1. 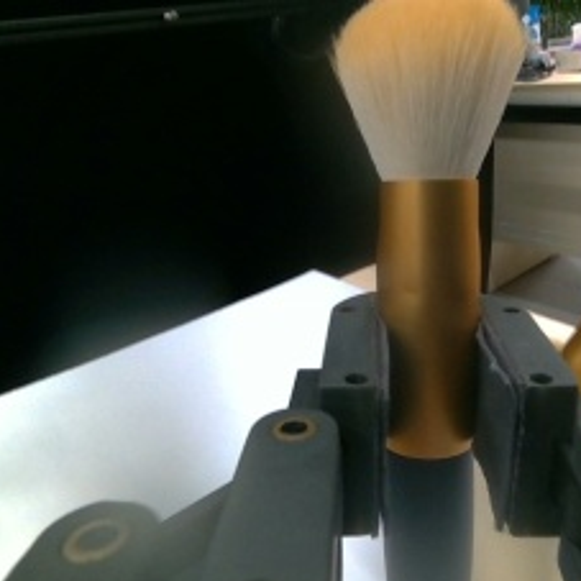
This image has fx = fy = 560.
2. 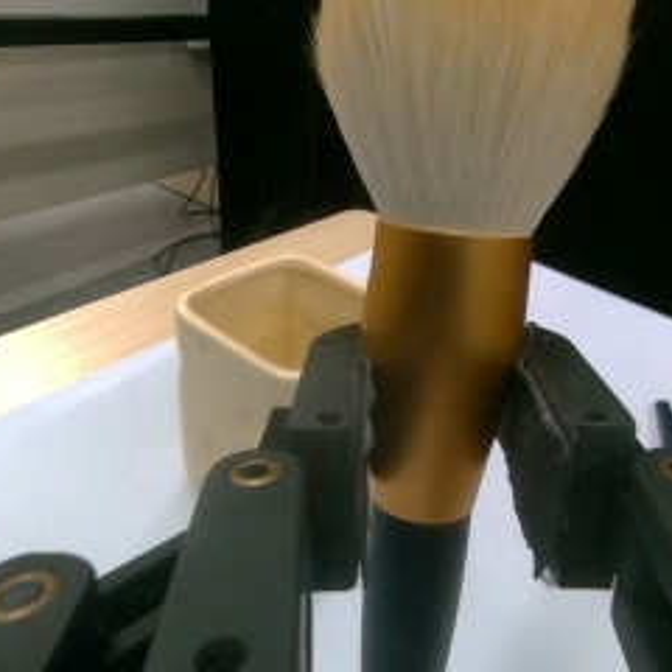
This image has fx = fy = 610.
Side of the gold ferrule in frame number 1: right.
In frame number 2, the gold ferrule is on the right.
